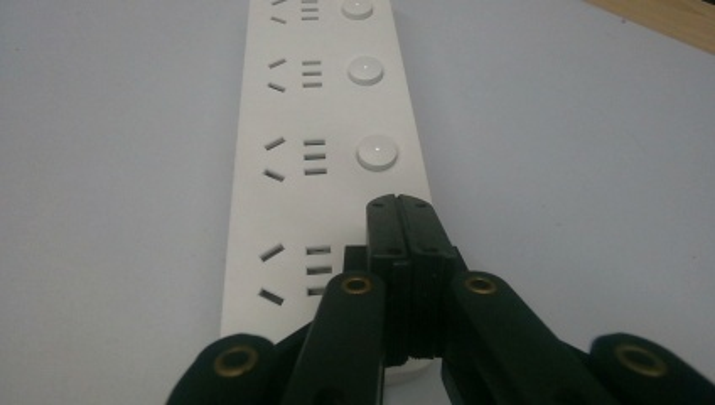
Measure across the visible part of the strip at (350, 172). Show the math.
True span ≈ 6.7 cm
Opposite edges: (234, 162), (426, 179)
Span in pixels = sqrt((426 - 234)^2 + (179 - 162)^2) = 193 px
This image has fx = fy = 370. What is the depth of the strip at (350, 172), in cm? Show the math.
Distance from the camera = focal length * true span / span in pixels = 370 * 6.7 / 193 = 12.8 cm
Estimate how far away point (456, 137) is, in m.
0.18
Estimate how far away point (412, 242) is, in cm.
7.4
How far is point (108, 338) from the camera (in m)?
0.13
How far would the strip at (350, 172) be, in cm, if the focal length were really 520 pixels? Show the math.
Distance from the camera = focal length * true span / span in pixels = 520 * 6.7 / 193 = 18.1 cm
